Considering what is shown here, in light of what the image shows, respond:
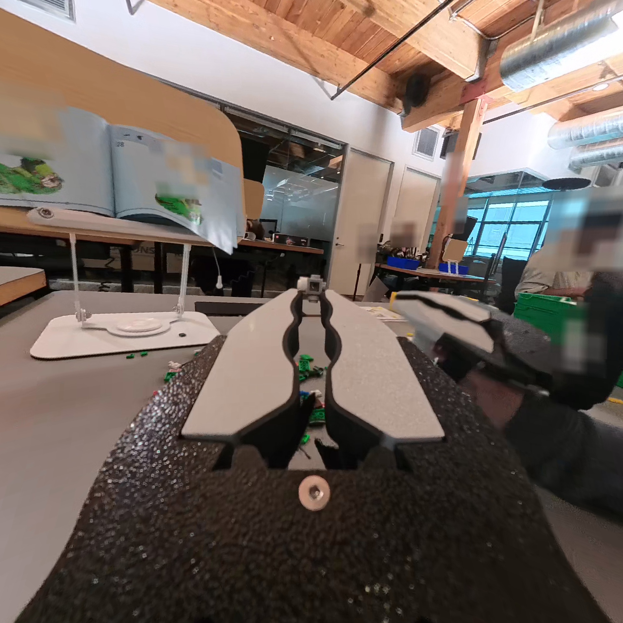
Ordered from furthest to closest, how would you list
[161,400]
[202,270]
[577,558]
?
[202,270] → [577,558] → [161,400]

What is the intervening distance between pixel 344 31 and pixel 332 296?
4.688 meters

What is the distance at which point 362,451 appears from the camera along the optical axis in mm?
71

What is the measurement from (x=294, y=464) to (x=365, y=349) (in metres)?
0.172

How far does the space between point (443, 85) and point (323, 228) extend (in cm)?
253.5

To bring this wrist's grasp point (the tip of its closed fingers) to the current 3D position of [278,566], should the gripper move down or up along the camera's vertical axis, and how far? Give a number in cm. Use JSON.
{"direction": "down", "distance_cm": 4.9}

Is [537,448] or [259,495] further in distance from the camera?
[537,448]

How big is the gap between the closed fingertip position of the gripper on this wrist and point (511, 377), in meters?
0.184

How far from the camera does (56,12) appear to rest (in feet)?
8.148

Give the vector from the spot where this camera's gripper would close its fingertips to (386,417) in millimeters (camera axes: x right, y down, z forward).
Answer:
(19, 37, -76)

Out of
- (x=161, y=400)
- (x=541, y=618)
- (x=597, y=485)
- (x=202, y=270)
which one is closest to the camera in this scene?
(x=541, y=618)

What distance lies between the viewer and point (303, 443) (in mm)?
237

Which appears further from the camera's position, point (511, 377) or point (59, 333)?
point (59, 333)

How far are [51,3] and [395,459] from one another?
14.762ft

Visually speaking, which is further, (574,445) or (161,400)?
(574,445)

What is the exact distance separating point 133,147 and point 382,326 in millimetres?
427

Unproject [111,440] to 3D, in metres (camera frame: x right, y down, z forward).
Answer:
(-0.162, 0.104, 0.212)

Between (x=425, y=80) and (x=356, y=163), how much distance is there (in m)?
1.367

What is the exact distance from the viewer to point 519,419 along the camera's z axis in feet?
0.767

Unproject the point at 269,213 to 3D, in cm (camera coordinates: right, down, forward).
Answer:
(-63.9, -148.2, 394.7)

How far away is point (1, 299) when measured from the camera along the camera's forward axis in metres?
0.401

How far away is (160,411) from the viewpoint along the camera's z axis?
68mm

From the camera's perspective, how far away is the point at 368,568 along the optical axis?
0.041 meters

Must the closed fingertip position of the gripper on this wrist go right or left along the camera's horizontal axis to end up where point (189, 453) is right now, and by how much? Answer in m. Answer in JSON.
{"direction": "left", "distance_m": 0.028}

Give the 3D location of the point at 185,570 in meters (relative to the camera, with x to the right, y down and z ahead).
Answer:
(-0.020, 0.040, 0.041)

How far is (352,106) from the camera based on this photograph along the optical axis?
12.898 ft

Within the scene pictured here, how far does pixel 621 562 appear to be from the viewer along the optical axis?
0.176 m
